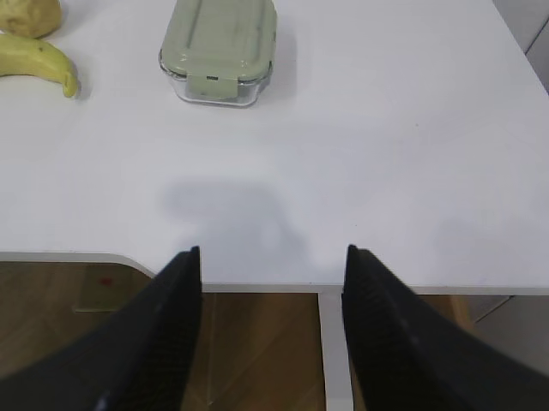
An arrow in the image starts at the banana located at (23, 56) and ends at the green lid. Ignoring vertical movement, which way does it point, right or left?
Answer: Right.
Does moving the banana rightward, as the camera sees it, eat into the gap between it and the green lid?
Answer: Yes.
